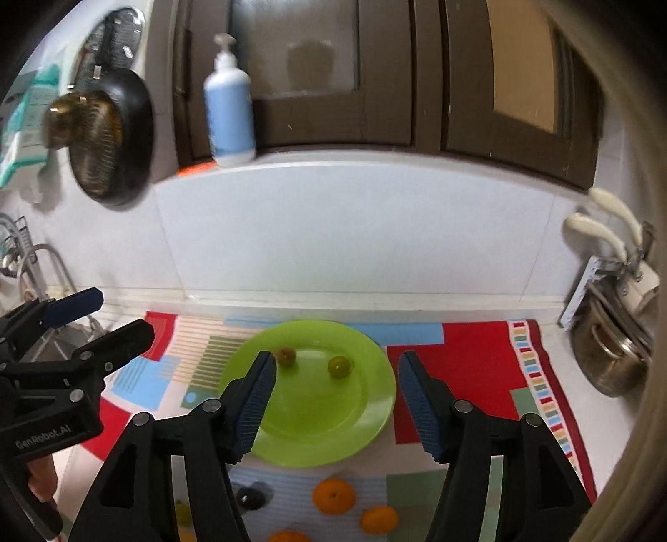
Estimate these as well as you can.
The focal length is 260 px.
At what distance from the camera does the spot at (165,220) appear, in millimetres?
311mm.
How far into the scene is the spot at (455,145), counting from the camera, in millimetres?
296mm.
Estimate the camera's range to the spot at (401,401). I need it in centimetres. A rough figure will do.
29cm.
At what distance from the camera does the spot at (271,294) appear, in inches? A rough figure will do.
15in.
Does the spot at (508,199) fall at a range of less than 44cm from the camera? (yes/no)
Yes.
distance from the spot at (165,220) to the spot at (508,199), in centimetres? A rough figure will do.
49cm.
